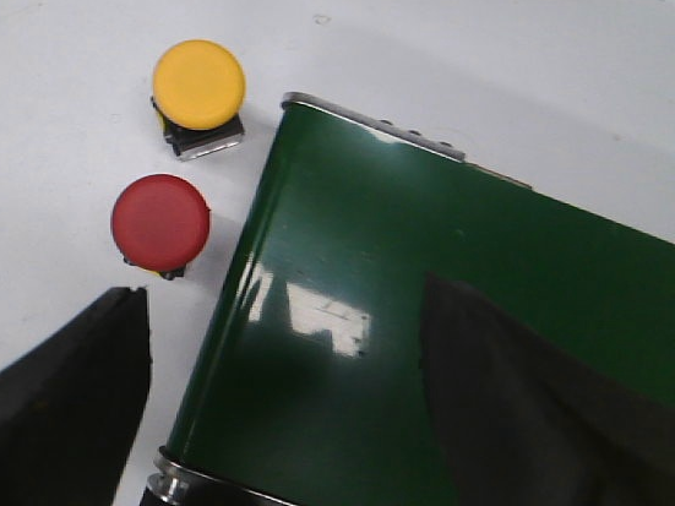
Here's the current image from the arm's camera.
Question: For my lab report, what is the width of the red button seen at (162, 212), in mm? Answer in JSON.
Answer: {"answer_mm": 38}

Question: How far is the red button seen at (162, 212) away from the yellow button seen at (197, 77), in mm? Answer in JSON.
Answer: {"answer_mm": 58}

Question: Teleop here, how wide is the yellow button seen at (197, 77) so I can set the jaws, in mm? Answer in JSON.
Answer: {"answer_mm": 38}

